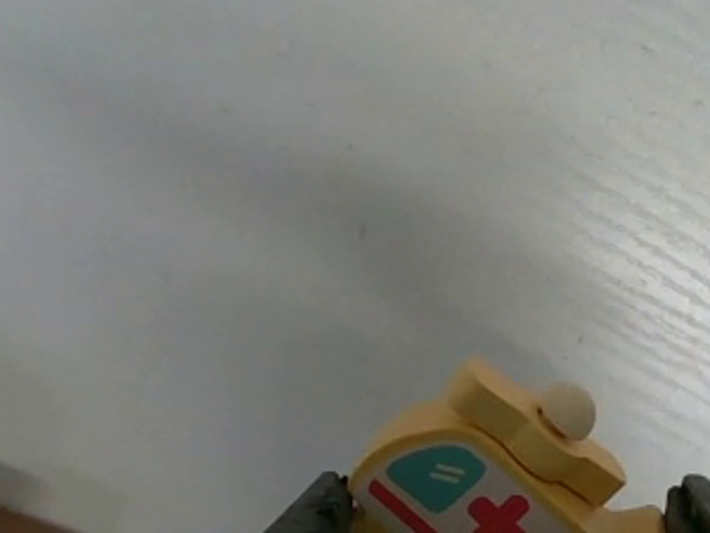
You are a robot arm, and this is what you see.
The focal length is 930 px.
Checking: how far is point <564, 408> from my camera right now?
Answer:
Roughly 5 in from the viewpoint.
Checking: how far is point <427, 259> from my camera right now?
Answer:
Roughly 8 in from the viewpoint.
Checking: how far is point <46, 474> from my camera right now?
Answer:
Roughly 9 in from the viewpoint.
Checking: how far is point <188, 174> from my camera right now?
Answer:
Roughly 8 in from the viewpoint.
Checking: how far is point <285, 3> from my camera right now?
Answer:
Roughly 8 in from the viewpoint.
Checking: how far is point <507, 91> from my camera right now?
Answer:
Roughly 8 in from the viewpoint.
